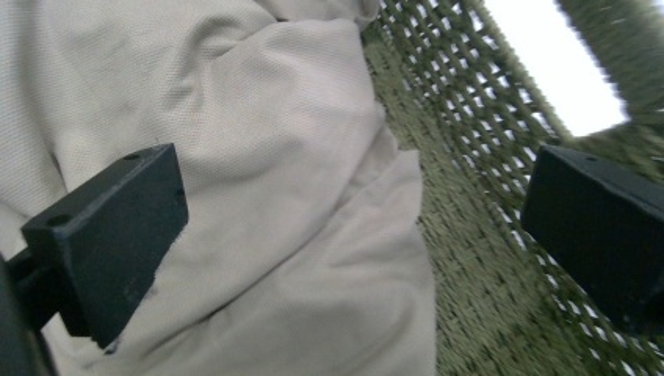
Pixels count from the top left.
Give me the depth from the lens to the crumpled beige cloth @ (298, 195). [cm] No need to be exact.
Somewhere near 14 cm.
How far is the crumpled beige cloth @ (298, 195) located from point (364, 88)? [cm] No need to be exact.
Just about 6 cm.
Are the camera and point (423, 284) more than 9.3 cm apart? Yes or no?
Yes
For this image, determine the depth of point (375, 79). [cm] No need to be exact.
Around 21 cm.
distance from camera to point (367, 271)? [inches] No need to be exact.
Roughly 6 in.
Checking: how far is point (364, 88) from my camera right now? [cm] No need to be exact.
Somewhere near 16 cm.
